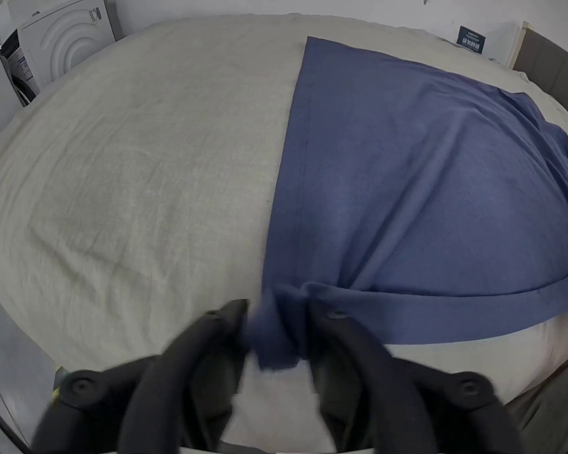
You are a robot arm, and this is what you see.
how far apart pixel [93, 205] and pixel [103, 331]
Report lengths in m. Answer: About 0.111 meters.
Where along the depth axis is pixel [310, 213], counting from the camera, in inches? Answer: About 6.8 inches.
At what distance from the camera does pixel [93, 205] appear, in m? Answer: About 0.154 meters.
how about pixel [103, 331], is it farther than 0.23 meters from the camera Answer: Nope.
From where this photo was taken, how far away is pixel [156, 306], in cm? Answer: About 11.9 centimeters.
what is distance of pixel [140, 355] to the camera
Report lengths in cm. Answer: About 10.4 centimeters.
